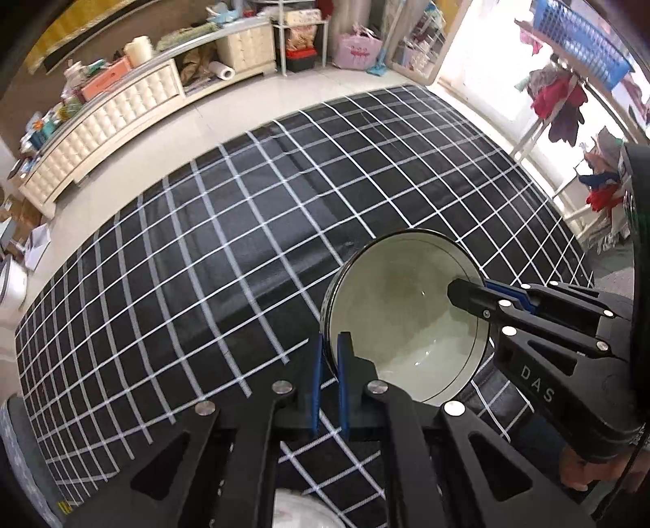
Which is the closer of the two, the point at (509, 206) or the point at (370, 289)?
The point at (370, 289) is the nearer one.
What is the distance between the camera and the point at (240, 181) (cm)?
It's 30.6 cm away.
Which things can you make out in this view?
I can see a black table covering with a white grid, a pale round container, black gripper arms, a long cream-coloured cabinet with items on top, a pink bag, a blue basket and some hanging clothes.
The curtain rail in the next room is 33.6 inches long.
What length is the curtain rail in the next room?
The curtain rail in the next room is 33.6 inches long.
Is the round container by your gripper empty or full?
It looks empty.
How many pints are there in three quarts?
There are six pints in three quarts.
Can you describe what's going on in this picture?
Black gripper arms are at a pale, dark-rimmed round container above a table covered in a black and white grid, with a cluttered room behind.
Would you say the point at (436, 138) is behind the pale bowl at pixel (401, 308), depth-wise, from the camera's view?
Yes
